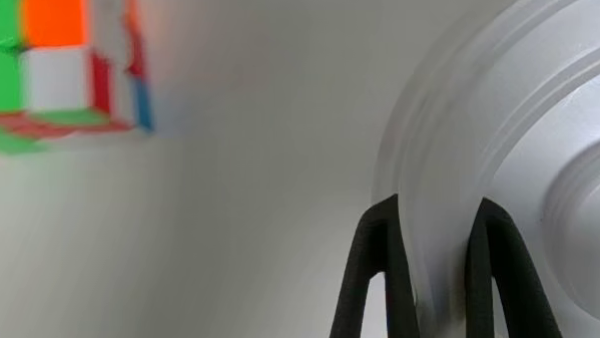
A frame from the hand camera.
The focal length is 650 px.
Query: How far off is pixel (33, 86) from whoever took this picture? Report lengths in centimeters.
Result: Approximately 19.7 centimeters
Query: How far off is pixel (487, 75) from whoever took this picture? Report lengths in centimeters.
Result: Approximately 12.9 centimeters
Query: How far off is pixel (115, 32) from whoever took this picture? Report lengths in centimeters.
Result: Approximately 22.3 centimeters
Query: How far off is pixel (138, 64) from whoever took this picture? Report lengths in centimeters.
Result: Approximately 24.3 centimeters
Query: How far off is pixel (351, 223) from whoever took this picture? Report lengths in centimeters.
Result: Approximately 24.2 centimeters
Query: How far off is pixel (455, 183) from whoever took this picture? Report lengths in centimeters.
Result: Approximately 13.2 centimeters
